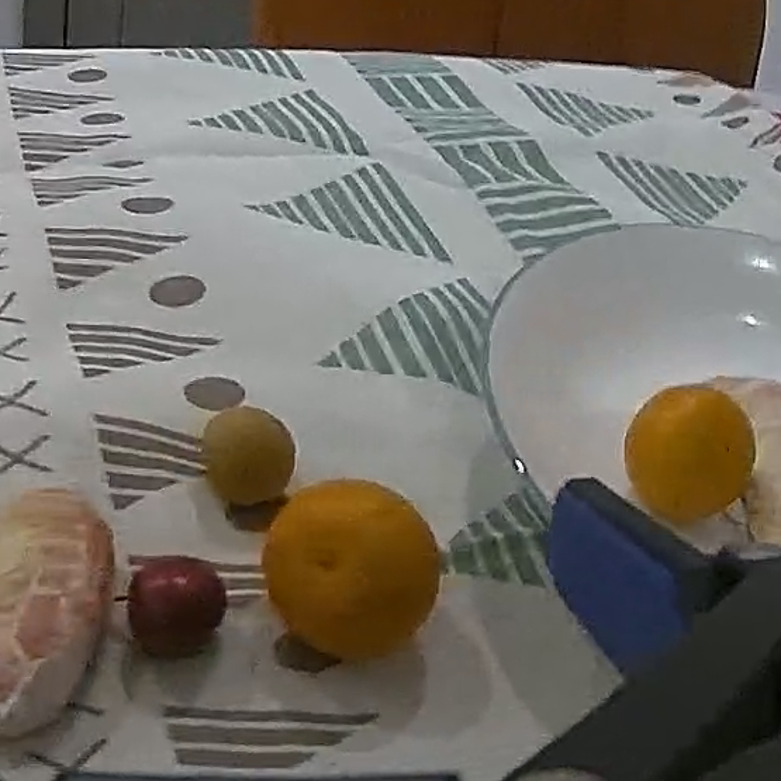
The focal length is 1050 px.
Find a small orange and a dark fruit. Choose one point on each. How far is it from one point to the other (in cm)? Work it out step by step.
Small orange: pixel (348, 559), depth ≈ 22.8 cm
Dark fruit: pixel (176, 597), depth ≈ 23.0 cm
Difference in the image plane ≈ 4.0 cm
Depth difference = 23.0 − 22.8 = 0.2 cm
Straight-line distance = √(difference in the image plane² + depth difference²) = √(4.0² + 0.2²) = 4.0 cm
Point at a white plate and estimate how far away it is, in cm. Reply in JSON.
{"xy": [614, 317], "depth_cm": 33.4}
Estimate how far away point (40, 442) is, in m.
0.285
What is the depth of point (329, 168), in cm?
44.3
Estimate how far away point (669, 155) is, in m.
0.493
